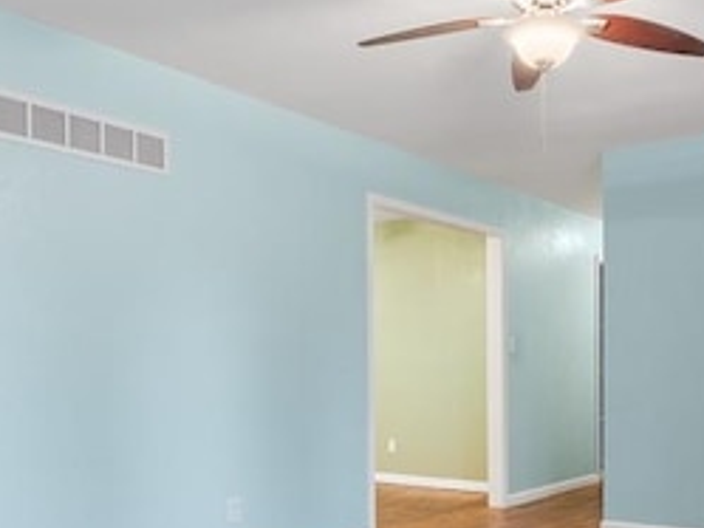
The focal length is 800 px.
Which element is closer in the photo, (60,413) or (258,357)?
(60,413)

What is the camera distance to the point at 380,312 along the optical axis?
7605 millimetres

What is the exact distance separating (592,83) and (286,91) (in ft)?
5.02

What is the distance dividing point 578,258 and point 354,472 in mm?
3345

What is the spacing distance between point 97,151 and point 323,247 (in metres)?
1.38

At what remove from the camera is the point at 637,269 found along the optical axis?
496 cm

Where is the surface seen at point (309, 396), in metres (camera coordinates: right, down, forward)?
(-0.22, 0.77, 4.58)

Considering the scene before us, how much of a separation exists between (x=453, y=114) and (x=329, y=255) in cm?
106

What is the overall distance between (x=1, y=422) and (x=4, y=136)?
3.70ft

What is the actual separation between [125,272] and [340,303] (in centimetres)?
137

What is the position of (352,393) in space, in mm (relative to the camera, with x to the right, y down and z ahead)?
(16, 800, 4835)

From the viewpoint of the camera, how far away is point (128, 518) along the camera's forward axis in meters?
3.69

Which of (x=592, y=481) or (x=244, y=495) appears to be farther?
(x=592, y=481)

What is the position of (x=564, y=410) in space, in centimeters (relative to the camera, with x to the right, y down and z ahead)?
(185, 128, 667)

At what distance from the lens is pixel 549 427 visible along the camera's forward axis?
650 cm

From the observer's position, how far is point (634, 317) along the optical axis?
16.2 feet

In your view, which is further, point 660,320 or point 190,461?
point 660,320

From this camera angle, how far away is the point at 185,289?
4.07 m

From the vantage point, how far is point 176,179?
13.5 ft

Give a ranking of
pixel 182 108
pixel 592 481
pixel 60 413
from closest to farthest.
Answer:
pixel 60 413 < pixel 182 108 < pixel 592 481

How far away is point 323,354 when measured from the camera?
15.4ft

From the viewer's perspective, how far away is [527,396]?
6.26 m

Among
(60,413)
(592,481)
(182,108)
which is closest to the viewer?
(60,413)
